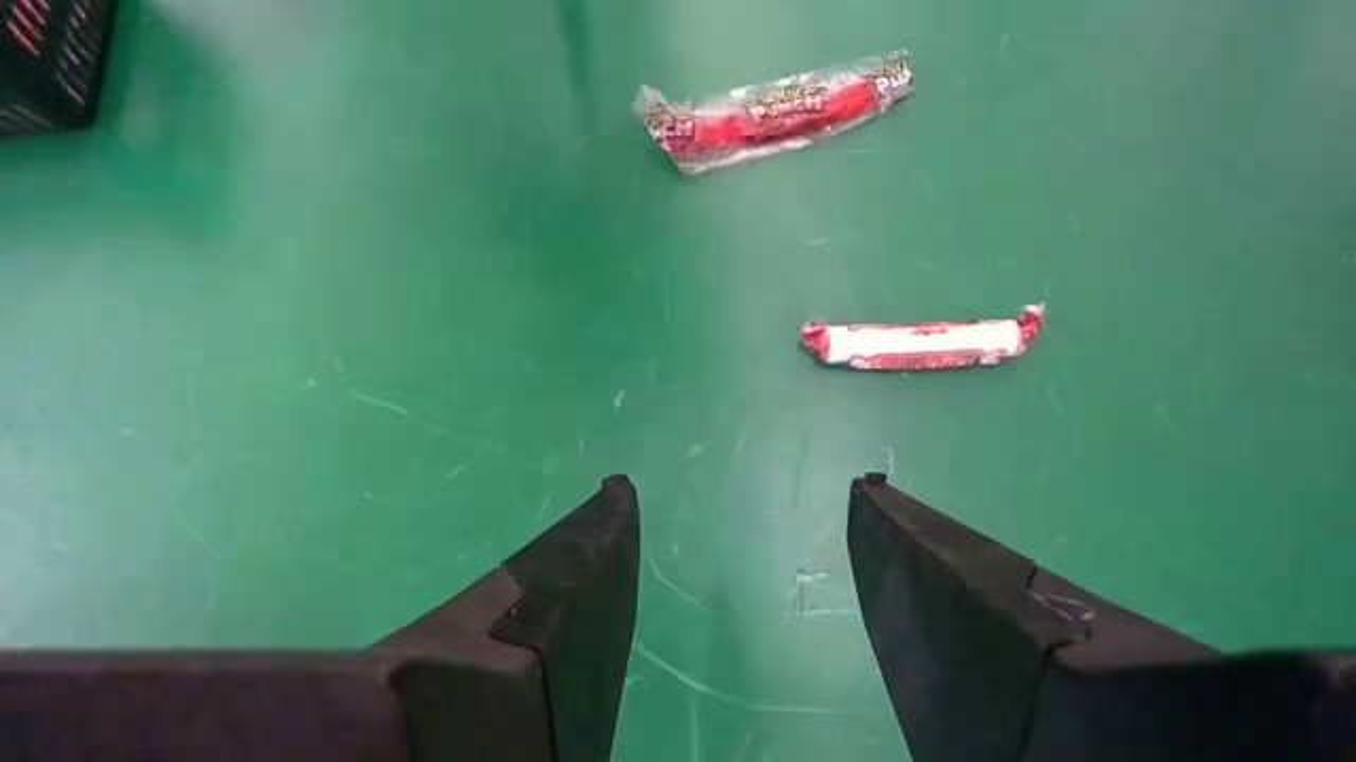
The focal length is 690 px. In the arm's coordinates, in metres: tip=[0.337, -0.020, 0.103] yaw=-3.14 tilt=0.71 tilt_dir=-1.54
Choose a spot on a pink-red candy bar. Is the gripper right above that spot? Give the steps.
Pink-red candy bar: pixel (982, 341)
Going straight down, the gripper lands at: (727, 572)
Gap right in the picture ≈ 0.083 m
Gap up in the picture ≈ 0.070 m
Picture right, in the arm's axes = (cos(yaw), sin(yaw)) = (cos(-3.14), sin(-3.14)) = (-1.000, -0.002)
Picture up, in the arm's axes = (-sin(yaw), cos(yaw)) = (0.002, -1.000)
Move = gap right · picture right + gap up · picture up = 0.083 · (-1.000, -0.002) + 0.070 · (0.002, -1.000) = (-0.083, -0.070) m
Goal = tip + move = (0.337, -0.020) + (-0.083, -0.070) = (0.254, -0.090) m
Distance to move = √((-0.083)² + (-0.070)²) = 0.109 m
Lined up (within 0.02 m)? 0.109 ≥ 0.02, so no
